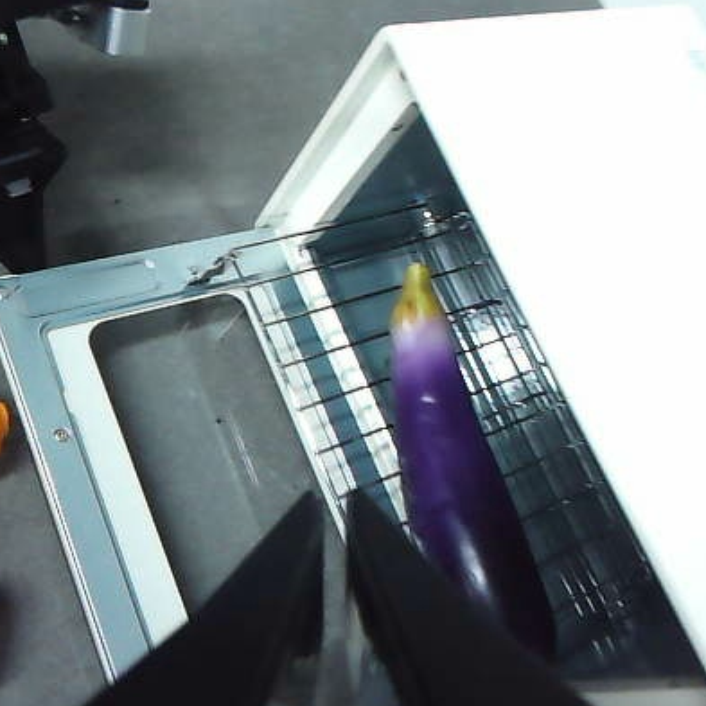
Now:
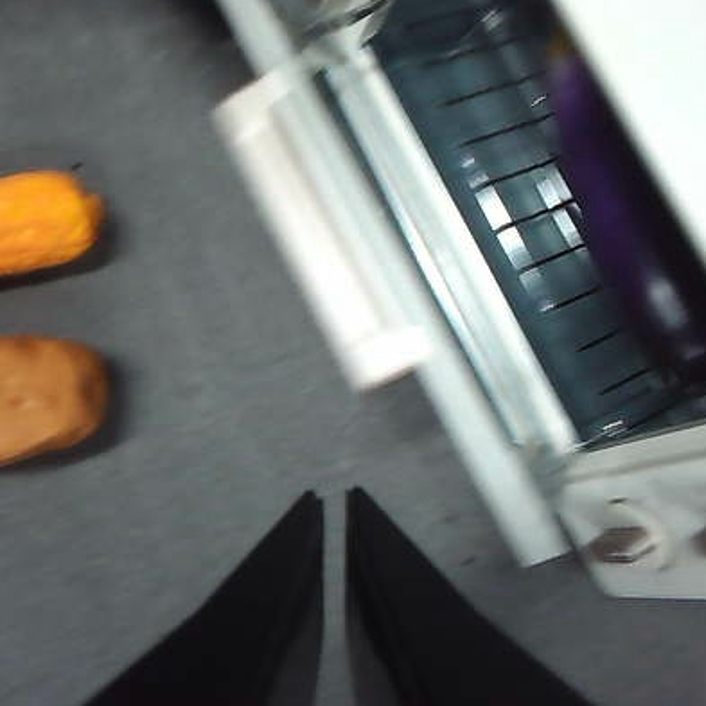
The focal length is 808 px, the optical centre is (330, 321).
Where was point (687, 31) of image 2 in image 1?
[613, 310]
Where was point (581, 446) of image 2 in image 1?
hidden
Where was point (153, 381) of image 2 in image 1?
[48, 610]
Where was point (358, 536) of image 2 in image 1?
on the gripper
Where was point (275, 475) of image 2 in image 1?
out of view
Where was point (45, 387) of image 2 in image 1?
out of view
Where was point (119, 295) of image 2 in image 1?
[20, 509]
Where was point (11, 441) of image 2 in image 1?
out of view
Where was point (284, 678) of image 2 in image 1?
on the gripper
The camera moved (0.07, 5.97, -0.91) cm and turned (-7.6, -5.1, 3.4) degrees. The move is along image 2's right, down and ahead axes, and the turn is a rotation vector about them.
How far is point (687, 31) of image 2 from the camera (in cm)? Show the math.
In image 1: (613, 310)
Lens distortion: small
With the camera's turn undone = (613, 310) rotated by (7.6, 5.1, -3.4) degrees = (696, 180)
Disparity in y = 180 - 31 = 149 px
Pixels from centre = 180 - 321 = -141 px
Depth = (focal length * move down - pixels from centre * move ahead) / disparity = (808 * 5.97 - (-141) * (-0.91)) / 149 = (4823.76 - 128.31) / 149 = 4695.45 / 149 = 31.5 cm
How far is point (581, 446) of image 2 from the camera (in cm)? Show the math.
In image 1: hidden, so can't triangulate
Depth by eye ≈ 42.1 cm
